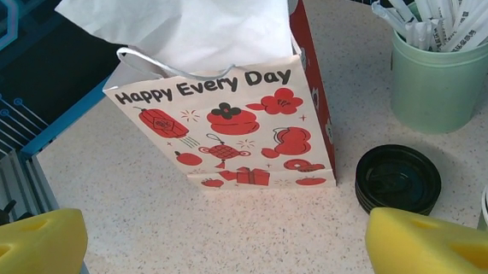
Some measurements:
Operator: Should the TCP slide left or right to align with the red-and-white gift bag at (249,127)?
Robot: right
Operator: Where does the pale green cup at (436,89) sit laterally compared with the fingertips?
Robot: right by 0.258 metres
Operator: how far from the round black lid are the gripper tips right now
Robot: 0.384 metres
Operator: After a 0.5 metres push forward along its pointing axis, is the end effector still shy of the red-and-white gift bag at (249,127)? (Y/N)
Robot: N
Operator: With 0.2 metres more along my pointing direction, would I still be short of the pale green cup at (436,89)? (Y/N)
Robot: Y
